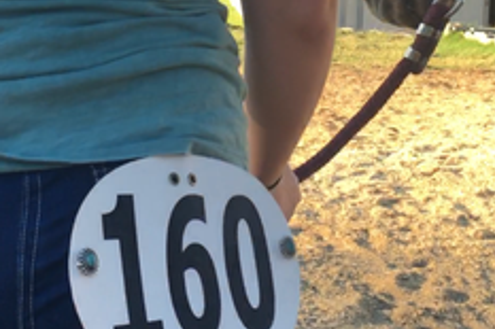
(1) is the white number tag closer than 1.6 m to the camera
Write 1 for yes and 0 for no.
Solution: 1
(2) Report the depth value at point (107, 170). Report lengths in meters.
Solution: ~1.057 m
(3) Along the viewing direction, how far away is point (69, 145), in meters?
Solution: ~1.051 m
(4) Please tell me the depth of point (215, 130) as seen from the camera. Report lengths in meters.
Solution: ~1.118 m
